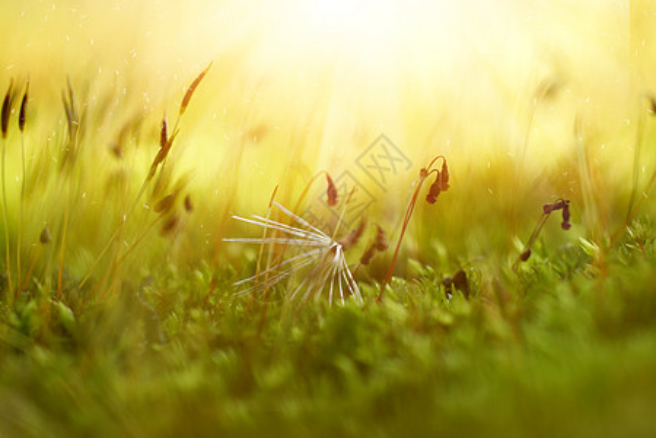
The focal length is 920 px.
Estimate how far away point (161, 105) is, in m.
0.12
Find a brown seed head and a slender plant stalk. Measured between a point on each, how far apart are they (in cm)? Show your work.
Brown seed head: pixel (191, 91), depth ≈ 9.5 cm
Slender plant stalk: pixel (21, 216), depth ≈ 10.9 cm
Gap across the image ≈ 2.6 cm
Depth gap = 10.9 - 9.5 = 1.4 cm
Distance = sqrt(gap across the image^2 + depth gap^2) = sqrt(2.6^2 + 1.4^2) = 3.0 cm
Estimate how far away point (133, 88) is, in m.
0.12
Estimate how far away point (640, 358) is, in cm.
7.8
